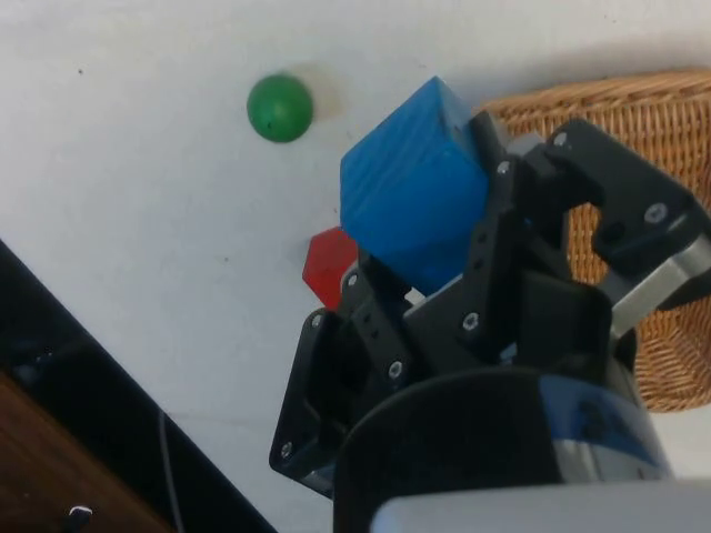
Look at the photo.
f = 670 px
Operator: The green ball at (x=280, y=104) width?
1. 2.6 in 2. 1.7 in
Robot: 2
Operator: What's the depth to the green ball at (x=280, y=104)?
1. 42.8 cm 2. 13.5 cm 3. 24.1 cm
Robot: 1
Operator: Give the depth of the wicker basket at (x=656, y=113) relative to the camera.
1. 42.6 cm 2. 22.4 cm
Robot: 1
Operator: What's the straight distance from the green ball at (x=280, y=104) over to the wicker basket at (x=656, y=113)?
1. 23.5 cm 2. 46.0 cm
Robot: 1
